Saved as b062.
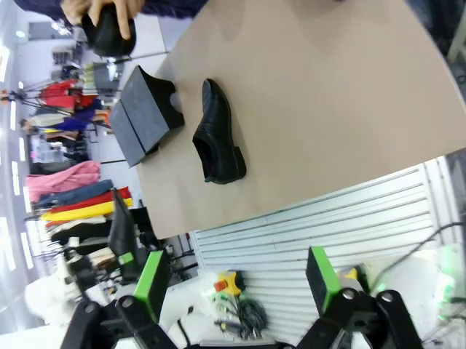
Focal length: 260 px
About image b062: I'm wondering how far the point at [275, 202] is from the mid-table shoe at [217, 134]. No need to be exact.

Estimated: 0.2 m.

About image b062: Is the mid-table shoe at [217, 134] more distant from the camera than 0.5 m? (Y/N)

Y

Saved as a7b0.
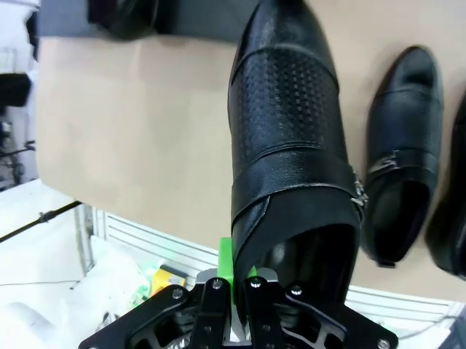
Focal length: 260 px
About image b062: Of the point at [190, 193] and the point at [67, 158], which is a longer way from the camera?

The point at [67, 158], it's more distant.

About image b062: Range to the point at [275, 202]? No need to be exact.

About 0.6 m.

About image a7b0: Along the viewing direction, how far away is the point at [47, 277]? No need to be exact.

Estimated at 1.5 m.

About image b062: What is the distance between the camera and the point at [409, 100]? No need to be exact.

About 0.3 m.

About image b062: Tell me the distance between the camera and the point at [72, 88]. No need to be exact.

Its depth is about 3.1 m.

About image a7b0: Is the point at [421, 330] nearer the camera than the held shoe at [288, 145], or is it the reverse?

The nearer one is the held shoe at [288, 145].

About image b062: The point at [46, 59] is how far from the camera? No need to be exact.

The camera is 3.4 m from the point at [46, 59].

